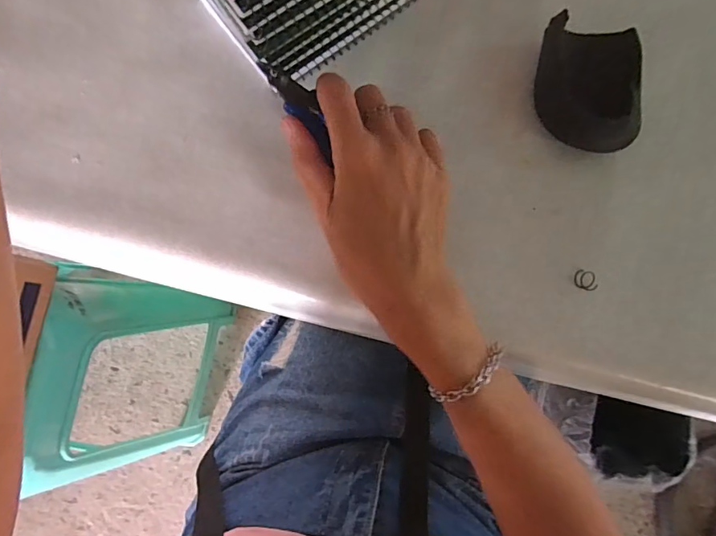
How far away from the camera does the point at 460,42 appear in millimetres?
326

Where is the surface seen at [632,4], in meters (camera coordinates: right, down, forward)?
(0.196, -0.188, 0.325)

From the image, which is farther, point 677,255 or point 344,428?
point 344,428

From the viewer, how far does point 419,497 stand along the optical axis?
353 mm

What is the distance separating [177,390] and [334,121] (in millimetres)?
968

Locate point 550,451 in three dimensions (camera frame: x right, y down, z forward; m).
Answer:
(0.113, 0.108, 0.263)

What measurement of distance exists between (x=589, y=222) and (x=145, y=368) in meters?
1.017

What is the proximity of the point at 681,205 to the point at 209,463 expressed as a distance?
44.8 centimetres

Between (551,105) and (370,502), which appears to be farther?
(370,502)

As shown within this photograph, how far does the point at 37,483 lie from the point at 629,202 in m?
0.667

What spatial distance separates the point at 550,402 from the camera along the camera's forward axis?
2.694 ft

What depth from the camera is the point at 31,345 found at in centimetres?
50.8

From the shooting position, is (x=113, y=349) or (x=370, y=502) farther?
(x=113, y=349)

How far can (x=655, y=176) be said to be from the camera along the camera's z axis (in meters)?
0.310

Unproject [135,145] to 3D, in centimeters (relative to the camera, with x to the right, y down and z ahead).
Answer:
(-14.7, -8.1, 30.7)

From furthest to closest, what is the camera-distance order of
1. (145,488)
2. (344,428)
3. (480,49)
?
(145,488), (344,428), (480,49)

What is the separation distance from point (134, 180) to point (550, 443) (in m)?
0.310

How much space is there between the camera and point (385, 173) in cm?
24.2

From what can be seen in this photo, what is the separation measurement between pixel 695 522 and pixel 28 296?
1375mm

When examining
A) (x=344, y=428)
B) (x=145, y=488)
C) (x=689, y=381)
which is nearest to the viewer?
(x=689, y=381)

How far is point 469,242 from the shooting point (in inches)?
11.80

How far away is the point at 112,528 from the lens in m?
0.985

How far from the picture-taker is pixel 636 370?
29.5 cm
